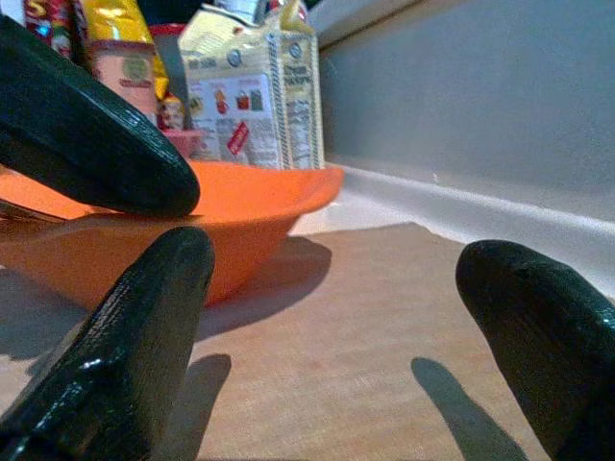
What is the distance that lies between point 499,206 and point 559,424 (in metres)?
0.236

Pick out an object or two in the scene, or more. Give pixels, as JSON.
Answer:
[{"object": "bowl", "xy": [249, 207]}]

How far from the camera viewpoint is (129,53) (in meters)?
0.338

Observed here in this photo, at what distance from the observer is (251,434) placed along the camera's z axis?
11.4 cm

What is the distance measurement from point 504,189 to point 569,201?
0.049 meters

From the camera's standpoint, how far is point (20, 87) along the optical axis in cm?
8.7

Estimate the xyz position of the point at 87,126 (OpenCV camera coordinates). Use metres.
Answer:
(-0.053, -0.024, 0.092)

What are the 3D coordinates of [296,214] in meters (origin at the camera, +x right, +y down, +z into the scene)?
(-0.004, -0.004, 0.146)

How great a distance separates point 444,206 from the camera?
0.329 metres

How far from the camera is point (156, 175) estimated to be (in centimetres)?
10.5

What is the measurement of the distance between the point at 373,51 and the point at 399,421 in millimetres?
401

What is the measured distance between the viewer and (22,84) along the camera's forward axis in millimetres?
87

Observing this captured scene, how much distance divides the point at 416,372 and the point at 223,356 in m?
0.074

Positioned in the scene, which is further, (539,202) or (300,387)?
(539,202)

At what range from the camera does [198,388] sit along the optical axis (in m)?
0.134

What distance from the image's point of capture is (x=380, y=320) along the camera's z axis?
17.9 cm

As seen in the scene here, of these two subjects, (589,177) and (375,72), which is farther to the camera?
(375,72)

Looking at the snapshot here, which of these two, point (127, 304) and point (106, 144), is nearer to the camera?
point (127, 304)
